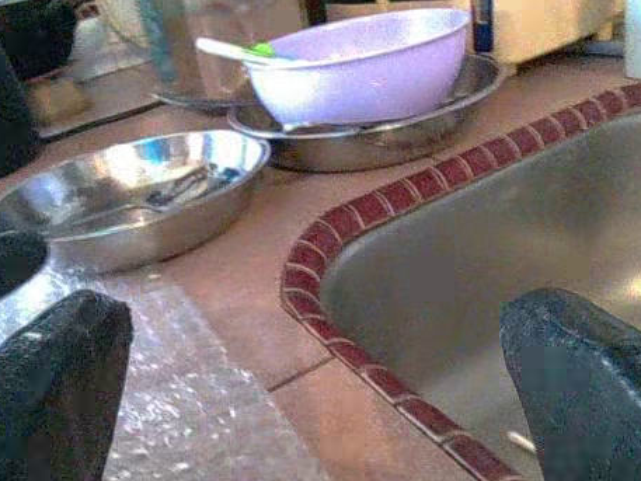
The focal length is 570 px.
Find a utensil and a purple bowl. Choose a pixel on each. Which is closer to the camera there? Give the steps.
Utensil: pixel (104, 181), depth ~ 36.8 cm
Purple bowl: pixel (382, 68), depth ~ 30.2 cm
Comparison: 30.2 < 36.8
Answer: purple bowl
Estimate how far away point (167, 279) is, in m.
0.26
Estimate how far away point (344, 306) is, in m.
0.28
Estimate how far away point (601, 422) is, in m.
0.07
